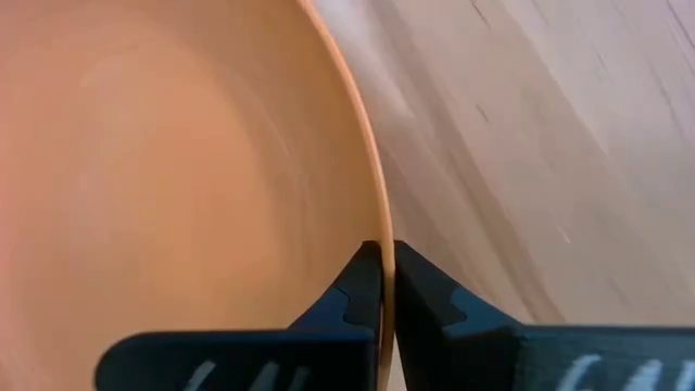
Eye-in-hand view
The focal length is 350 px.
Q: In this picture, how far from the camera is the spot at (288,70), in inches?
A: 4.5in
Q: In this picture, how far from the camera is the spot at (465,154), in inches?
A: 4.9in
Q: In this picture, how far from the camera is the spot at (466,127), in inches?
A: 4.9in
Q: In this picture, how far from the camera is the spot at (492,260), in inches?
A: 4.8in
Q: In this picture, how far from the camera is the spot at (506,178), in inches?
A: 4.7in
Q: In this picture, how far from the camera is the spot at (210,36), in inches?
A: 4.8in
